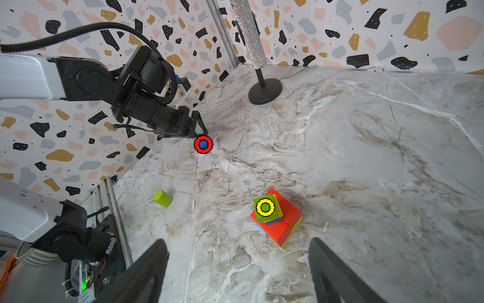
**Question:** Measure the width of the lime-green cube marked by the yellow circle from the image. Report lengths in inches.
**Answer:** I'd say 1.2 in.

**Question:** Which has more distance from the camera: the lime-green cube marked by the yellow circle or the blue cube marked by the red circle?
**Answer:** The blue cube is more distant.

